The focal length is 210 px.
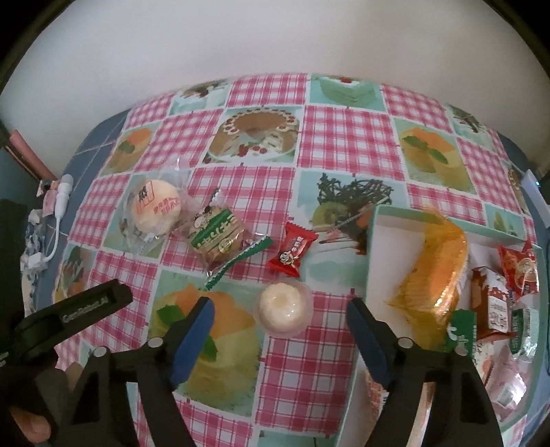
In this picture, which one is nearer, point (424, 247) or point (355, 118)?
point (424, 247)

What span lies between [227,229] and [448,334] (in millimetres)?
188

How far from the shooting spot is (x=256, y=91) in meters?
0.268

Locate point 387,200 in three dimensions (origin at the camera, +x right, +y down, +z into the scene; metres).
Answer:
(0.108, -0.040, 0.187)

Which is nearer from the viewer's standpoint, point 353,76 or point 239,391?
point 239,391

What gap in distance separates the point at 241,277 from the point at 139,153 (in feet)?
0.913

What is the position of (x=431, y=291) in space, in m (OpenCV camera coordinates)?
(0.100, 0.032, 0.109)

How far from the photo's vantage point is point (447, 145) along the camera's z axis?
207mm

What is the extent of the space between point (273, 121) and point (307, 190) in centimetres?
12.2

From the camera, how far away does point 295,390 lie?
13.3 cm

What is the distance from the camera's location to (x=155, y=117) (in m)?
0.294

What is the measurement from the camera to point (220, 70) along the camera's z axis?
0.301 m

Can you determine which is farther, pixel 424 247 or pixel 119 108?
pixel 119 108

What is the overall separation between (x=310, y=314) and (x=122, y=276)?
202 millimetres

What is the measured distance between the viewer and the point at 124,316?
169 millimetres

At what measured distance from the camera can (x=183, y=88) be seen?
0.981ft

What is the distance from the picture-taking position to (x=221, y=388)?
13.8 centimetres

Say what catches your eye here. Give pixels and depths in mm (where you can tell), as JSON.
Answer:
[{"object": "red candy", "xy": [292, 254], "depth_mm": 162}, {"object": "green-printed wrapper", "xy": [218, 237], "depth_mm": 168}, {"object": "teal box", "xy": [372, 240]}, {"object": "orange-wrapped bread", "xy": [437, 281], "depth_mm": 110}]
